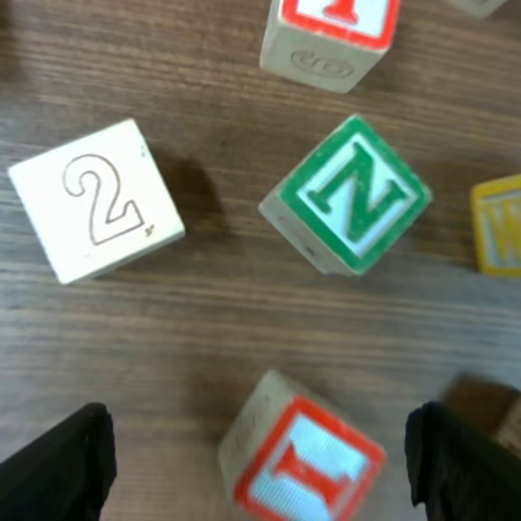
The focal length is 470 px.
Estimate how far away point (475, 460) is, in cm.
7.0
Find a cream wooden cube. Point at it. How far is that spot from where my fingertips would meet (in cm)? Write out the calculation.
Where the fingertips would meet: pixel (265, 428), depth: about 9.5 cm
Cream wooden cube: pixel (327, 35), depth: about 11.7 cm
Ahead = object depth - fingertip depth = 11.7 - 9.5 = 2.2 cm
Right of the fingertips: about 1.5 cm
Down from the fingertips: about -9.0 cm
Total distance = sqrt(ahead^2 + right^2 + down^2) = sqrt(2.2^2 + 1.5^2 + (-9.0)^2) = 9.4 cm
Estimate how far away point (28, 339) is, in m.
0.132
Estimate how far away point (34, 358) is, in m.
0.132
